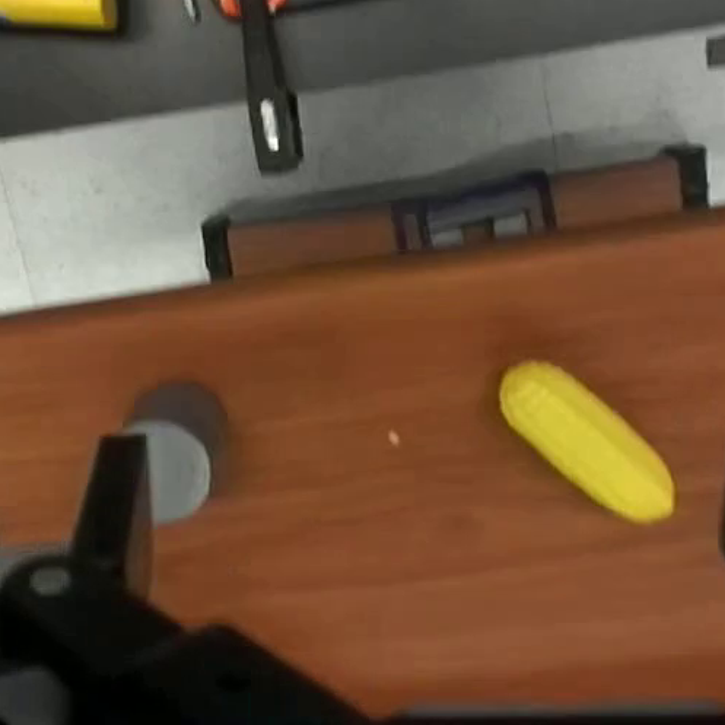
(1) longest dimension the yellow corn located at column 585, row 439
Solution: about 0.09 m
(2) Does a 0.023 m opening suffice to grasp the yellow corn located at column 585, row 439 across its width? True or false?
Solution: false
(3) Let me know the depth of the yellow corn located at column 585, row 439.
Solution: about 0.43 m
